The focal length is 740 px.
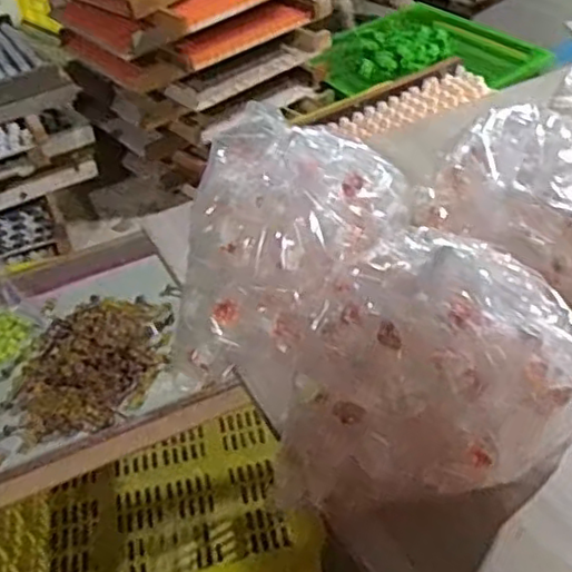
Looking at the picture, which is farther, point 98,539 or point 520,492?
point 98,539

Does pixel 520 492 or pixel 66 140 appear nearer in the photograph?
pixel 520 492

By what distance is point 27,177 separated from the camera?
1.442 m

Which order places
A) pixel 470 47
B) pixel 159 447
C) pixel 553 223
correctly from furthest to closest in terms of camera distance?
pixel 470 47
pixel 159 447
pixel 553 223

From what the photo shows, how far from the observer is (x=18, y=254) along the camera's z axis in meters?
1.502

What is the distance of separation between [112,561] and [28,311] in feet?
1.429

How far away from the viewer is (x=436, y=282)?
0.482m

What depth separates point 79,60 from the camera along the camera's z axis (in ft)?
5.421

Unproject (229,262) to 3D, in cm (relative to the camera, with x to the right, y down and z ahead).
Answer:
(-4.3, -1.9, 57.2)

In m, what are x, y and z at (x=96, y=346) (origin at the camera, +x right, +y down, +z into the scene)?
(-0.264, 0.083, 1.046)

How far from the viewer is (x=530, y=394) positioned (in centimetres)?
46.0

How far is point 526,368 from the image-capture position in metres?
0.458

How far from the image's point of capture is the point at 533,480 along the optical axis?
52.7cm

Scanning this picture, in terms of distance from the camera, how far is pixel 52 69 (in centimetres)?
141.6

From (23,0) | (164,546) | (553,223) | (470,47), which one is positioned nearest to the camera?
(553,223)

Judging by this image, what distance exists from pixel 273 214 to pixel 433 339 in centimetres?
17.2

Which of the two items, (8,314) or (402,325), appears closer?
(402,325)

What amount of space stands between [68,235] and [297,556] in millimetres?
897

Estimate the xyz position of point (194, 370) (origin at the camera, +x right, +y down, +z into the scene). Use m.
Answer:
(-0.077, 0.070, 0.629)

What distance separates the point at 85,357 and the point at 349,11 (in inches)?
65.16

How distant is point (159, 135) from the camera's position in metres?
1.623

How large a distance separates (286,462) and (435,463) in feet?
0.334

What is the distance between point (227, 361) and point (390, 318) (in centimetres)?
18.8
